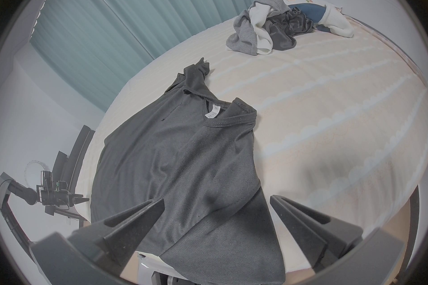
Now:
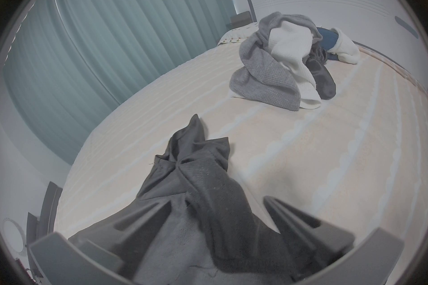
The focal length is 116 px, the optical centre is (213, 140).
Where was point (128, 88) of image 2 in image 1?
[162, 46]
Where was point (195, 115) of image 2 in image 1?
[202, 58]
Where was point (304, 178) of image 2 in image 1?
[235, 78]
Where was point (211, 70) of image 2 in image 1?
[226, 34]
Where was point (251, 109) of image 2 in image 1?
[231, 55]
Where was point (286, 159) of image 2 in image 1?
[232, 72]
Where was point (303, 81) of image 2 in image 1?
[262, 38]
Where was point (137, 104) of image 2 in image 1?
[170, 57]
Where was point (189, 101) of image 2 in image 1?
[204, 53]
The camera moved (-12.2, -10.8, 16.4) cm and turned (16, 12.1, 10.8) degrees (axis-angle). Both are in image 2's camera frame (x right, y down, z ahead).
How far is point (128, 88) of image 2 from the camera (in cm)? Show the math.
In image 1: (162, 46)
Lens distortion: too large to triangulate
Estimated depth ≈ 104.5 cm
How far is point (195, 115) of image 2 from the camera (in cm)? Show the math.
In image 1: (202, 58)
Lens distortion: too large to triangulate
Estimated depth ≈ 21.1 cm
